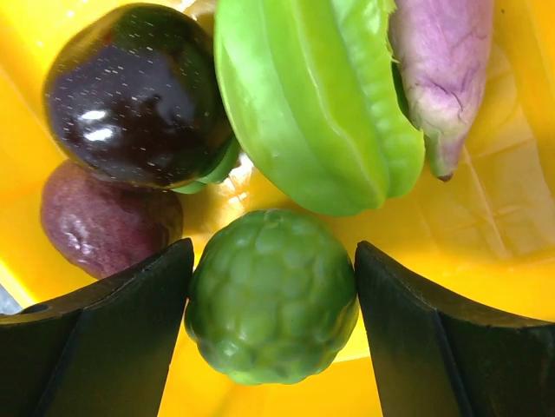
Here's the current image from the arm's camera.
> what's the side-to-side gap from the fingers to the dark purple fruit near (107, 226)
For the dark purple fruit near (107, 226): 6.7 cm to the left.
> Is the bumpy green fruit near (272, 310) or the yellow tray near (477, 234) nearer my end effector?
Pretty sure it's the bumpy green fruit.
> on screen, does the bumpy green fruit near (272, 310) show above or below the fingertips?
In the picture, the bumpy green fruit near (272, 310) is below the fingertips.
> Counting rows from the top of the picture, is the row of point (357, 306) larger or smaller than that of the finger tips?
The row number is larger for point (357, 306).
